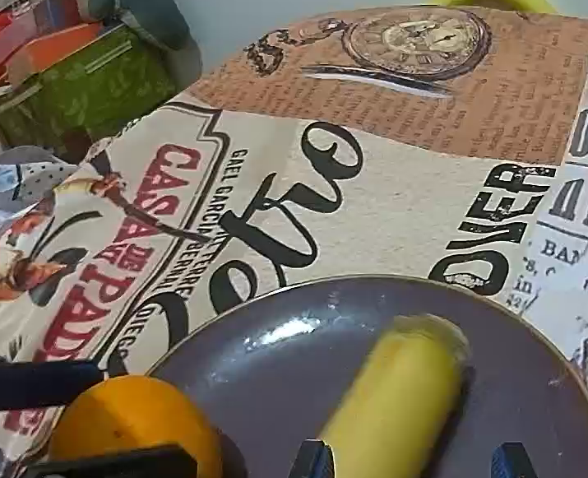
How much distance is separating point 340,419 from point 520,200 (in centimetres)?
18.4

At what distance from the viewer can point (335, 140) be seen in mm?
370

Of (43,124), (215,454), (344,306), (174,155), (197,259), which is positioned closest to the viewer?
(215,454)

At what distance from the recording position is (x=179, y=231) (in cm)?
35.2

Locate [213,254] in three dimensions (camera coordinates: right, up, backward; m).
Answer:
(-0.050, -0.009, -0.315)

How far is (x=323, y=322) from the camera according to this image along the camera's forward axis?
21.5 cm

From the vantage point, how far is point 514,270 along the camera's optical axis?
231 millimetres

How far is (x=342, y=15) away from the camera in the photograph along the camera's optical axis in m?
0.485

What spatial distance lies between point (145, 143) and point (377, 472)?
338 millimetres

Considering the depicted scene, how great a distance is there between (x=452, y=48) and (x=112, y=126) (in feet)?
4.079

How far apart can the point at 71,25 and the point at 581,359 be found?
5.143 ft

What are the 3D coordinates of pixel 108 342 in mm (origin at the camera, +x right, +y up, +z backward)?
(-106, -53, -269)

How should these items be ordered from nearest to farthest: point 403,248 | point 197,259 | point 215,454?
point 215,454 → point 403,248 → point 197,259

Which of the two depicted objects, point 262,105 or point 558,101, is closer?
point 558,101

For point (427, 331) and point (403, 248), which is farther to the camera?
point (403, 248)

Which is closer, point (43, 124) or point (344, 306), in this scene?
point (344, 306)

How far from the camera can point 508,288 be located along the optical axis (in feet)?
0.740

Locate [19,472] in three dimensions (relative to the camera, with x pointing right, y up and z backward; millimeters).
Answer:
(-150, -109, -217)

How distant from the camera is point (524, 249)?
237 mm

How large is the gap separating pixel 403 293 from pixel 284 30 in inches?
14.29

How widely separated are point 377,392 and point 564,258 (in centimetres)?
13.5

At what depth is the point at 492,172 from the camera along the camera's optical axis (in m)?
0.306

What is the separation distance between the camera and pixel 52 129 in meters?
1.343
